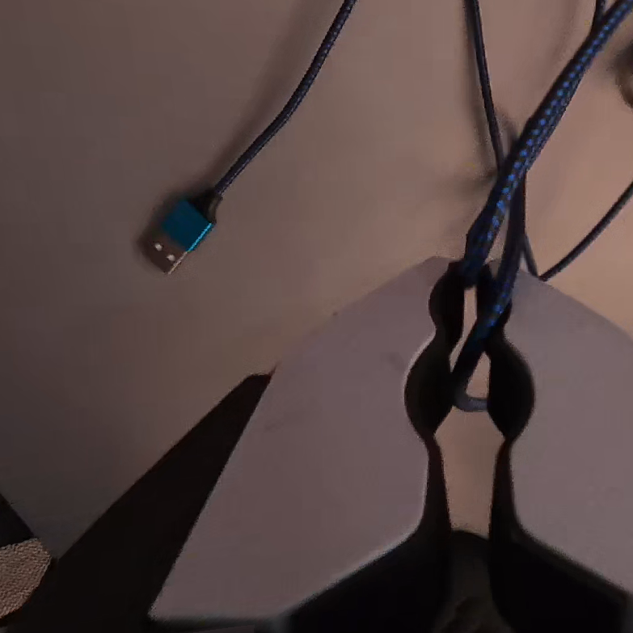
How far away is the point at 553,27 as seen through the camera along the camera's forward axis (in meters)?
0.231

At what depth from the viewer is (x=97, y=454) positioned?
11.96 inches

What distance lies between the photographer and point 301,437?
88 millimetres

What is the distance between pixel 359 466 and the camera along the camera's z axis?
0.082m

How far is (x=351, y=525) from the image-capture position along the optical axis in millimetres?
75

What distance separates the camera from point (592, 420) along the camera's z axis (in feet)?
0.266

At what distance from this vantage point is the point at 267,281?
0.896 feet
